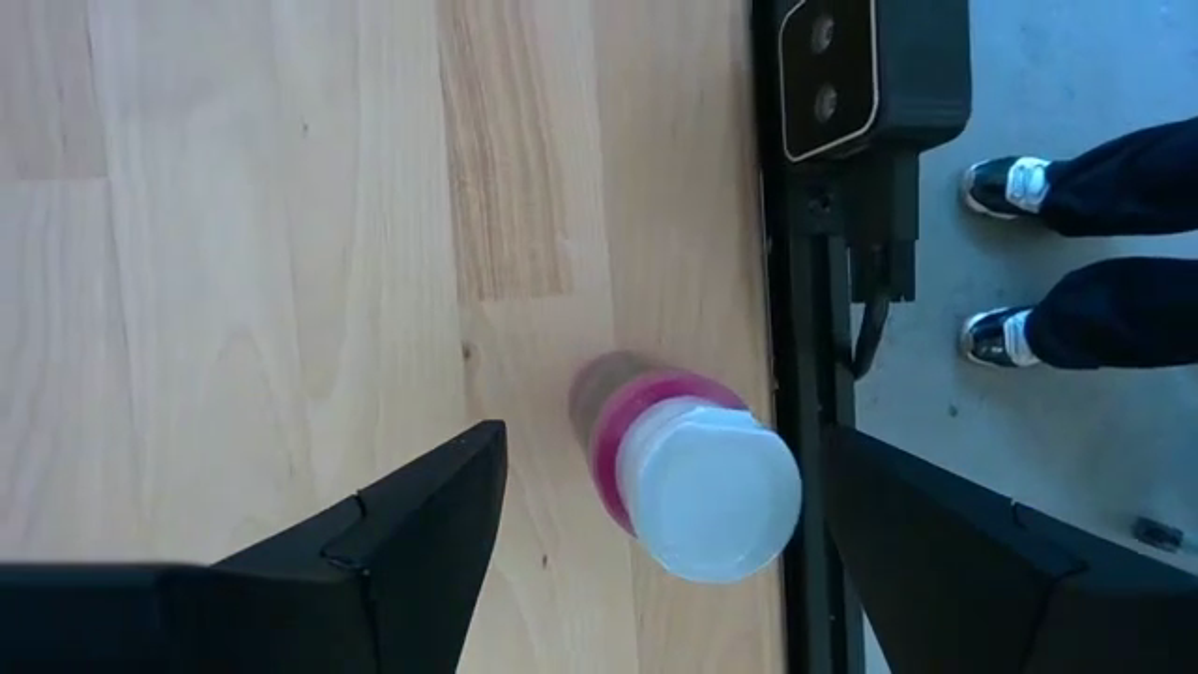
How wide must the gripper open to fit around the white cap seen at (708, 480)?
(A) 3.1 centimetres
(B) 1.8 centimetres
A
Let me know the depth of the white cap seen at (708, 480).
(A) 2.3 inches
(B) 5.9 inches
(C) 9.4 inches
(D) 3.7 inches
D
